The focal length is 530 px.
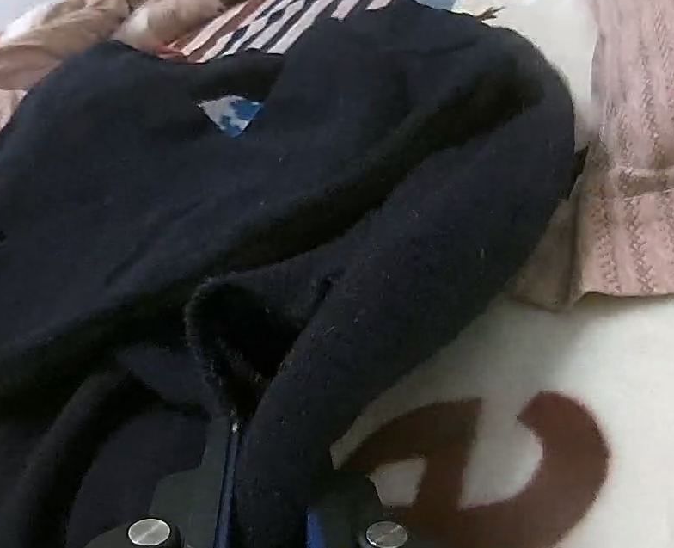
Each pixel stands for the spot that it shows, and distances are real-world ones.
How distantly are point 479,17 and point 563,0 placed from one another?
73mm

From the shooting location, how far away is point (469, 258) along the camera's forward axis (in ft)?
0.413

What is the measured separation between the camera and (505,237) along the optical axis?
133 millimetres

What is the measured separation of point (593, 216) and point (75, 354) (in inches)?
8.18

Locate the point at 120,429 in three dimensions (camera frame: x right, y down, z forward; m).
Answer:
(-0.082, 0.060, 0.185)

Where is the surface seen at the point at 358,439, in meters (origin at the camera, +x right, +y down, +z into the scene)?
(0.007, 0.049, 0.155)

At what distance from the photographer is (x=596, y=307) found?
14.5 cm

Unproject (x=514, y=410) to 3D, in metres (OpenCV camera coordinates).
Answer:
(0.050, 0.037, 0.137)

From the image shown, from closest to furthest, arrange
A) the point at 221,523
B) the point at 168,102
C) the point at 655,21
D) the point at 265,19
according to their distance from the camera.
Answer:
the point at 221,523 < the point at 655,21 < the point at 168,102 < the point at 265,19

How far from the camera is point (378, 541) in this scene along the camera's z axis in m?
0.075

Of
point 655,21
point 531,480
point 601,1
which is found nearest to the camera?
point 531,480

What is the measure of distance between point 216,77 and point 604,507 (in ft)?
1.173

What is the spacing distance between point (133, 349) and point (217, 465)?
12.3cm

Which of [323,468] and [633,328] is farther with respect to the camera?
[633,328]

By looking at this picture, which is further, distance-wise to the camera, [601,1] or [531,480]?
[601,1]

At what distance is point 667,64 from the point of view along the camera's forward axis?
13.8cm

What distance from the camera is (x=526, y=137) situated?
156 millimetres

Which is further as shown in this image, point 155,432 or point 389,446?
point 155,432

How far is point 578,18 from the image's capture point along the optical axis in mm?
291

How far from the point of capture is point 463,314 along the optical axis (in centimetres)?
12.7

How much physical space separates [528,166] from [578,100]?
4.74 inches

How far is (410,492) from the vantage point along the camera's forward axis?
13.5 cm

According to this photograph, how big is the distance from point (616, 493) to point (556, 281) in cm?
7.2
